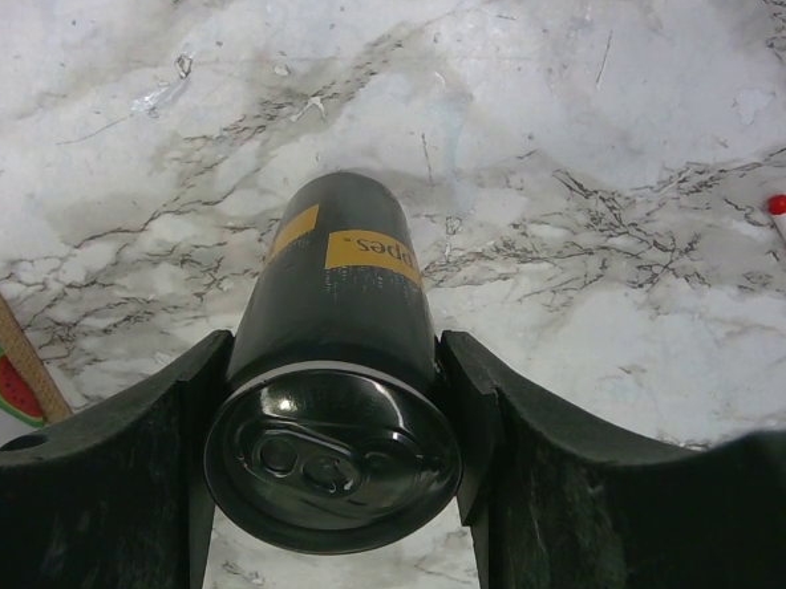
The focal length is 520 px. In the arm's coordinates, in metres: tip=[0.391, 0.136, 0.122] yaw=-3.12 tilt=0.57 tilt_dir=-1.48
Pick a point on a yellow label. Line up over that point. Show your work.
Yellow label: pixel (372, 255)
Spot straight below the gripper: (339, 339)
Gap right in the picture ≈ 0.010 m
Gap up in the picture ≈ 0.024 m
Picture right, in the arm's axes = (cos(yaw), sin(yaw)) = (cos(-3.12), sin(-3.12)) = (-1.000, -0.022)
Picture up, in the arm's axes = (-sin(yaw), cos(yaw)) = (0.022, -1.000)
Move = gap right × picture right + gap up × picture up = 0.010 × (-1.000, -0.022) + 0.024 × (0.022, -1.000) = (-0.009, -0.024) m
New position = tip + move = (0.391, 0.136) + (-0.009, -0.024) = (0.382, 0.112) m
Distance to move = √((-0.009)² + (-0.024)²) = 0.026 m
Lined up before the move (within 0.02 m)? 0.026 ≥ 0.02, so no
